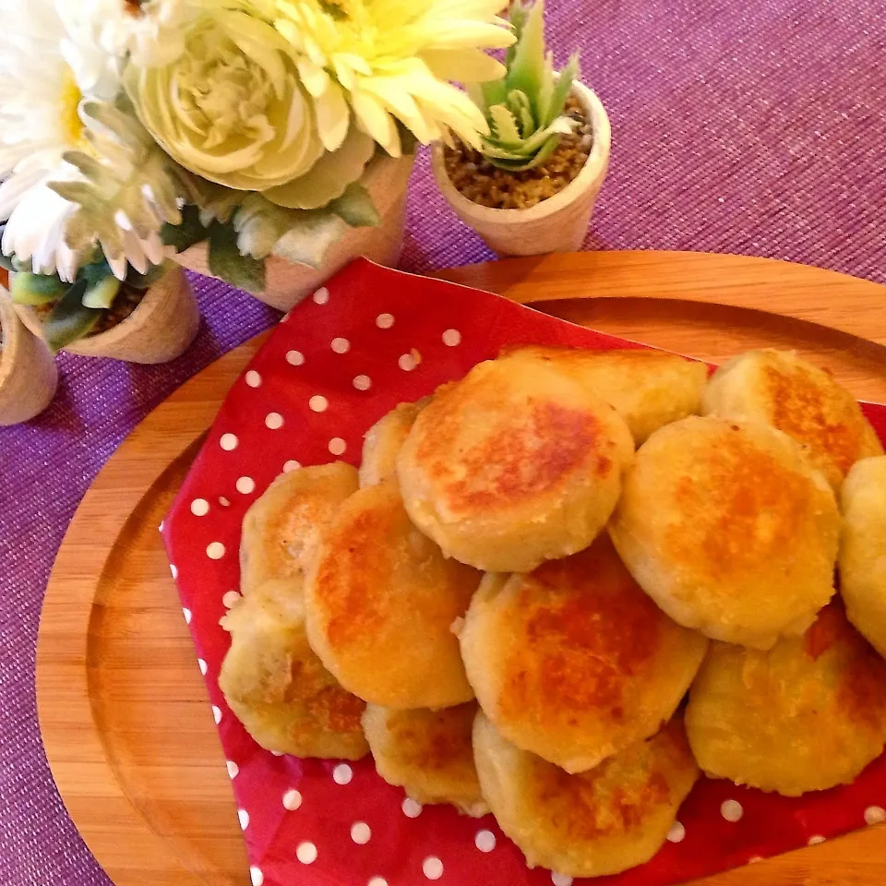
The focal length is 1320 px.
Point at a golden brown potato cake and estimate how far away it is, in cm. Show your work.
Position in the image: (575, 658)
Opposite edges: (462, 628), (688, 686)
Apparent span = sqrt((688 - 462)**2 + (686 - 628)**2) = 233 px
Real span ~ 5.3 cm
Depth = focal length * real span / apparent span = 1320 * 5.3 / 233 = 30.0 cm
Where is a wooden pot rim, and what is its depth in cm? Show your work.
Position in the image: (551, 202)
Opposite edges: (455, 209), (610, 139)
Apparent span = sqrt((610 - 455)**2 + (209 - 139)**2) = 170 px
Real span ~ 4.6 cm
Depth = focal length * real span / apparent span = 1320 * 4.6 / 170 = 35.7 cm
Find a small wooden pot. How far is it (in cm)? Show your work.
Position in the image: (344, 248)
Opposite edges: (206, 276), (405, 202)
Apparent span = sqrt((405 - 206)**2 + (276 - 202)**2) = 212 px
Real span ~ 5.8 cm
Depth = focal length * real span / apparent span = 1320 * 5.8 / 212 = 36.1 cm
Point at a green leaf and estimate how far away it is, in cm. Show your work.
Position in the image: (311, 238)
Opposite edges: (281, 257), (341, 219)
Apparent span = sqrt((341 - 281)**2 + (257 - 219)**2) = 71 px
Real span ~ 1.7 cm
Depth = focal length * real span / apparent span = 1320 * 1.7 / 71 = 31.6 cm
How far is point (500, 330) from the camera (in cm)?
36.7
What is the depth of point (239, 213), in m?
0.315
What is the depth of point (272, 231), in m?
0.312
